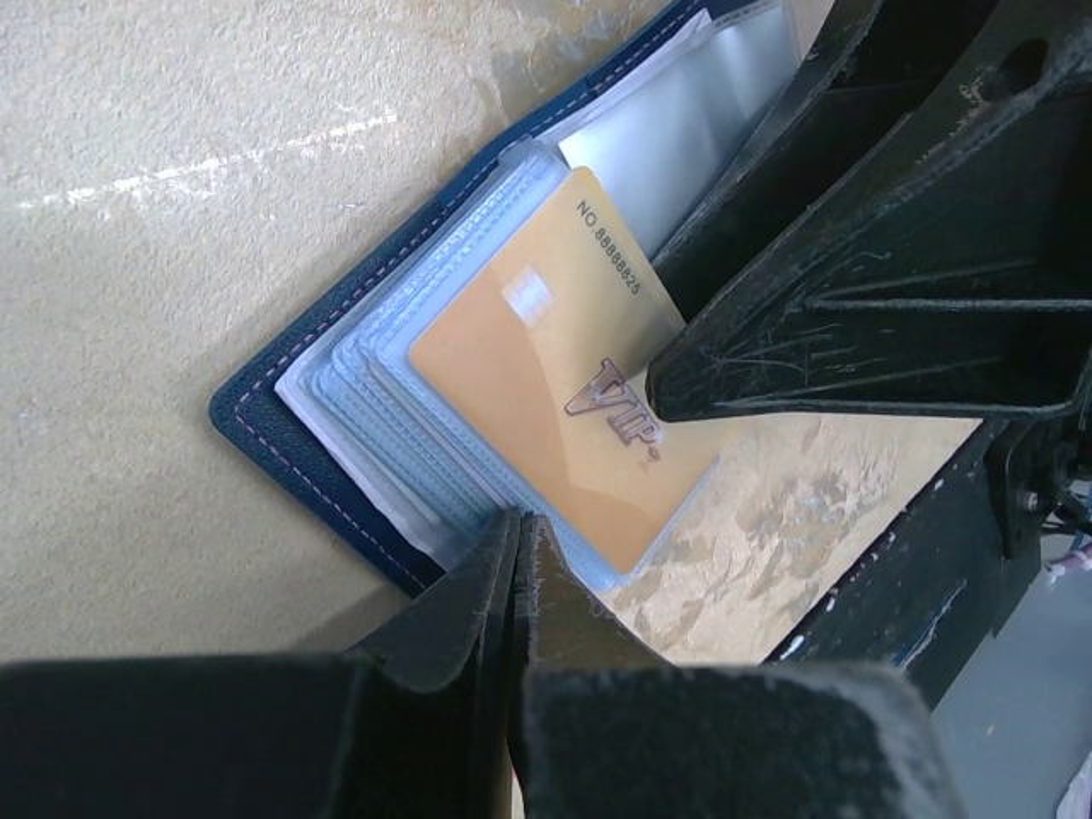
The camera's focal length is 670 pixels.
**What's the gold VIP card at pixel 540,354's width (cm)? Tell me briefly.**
The real-world width of the gold VIP card at pixel 540,354 is close to 5.2 cm.

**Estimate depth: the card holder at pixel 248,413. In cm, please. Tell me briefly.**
The range from the camera to the card holder at pixel 248,413 is 11.8 cm.

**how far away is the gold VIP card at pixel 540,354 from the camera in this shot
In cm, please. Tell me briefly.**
The gold VIP card at pixel 540,354 has a depth from the camera of 13.6 cm.

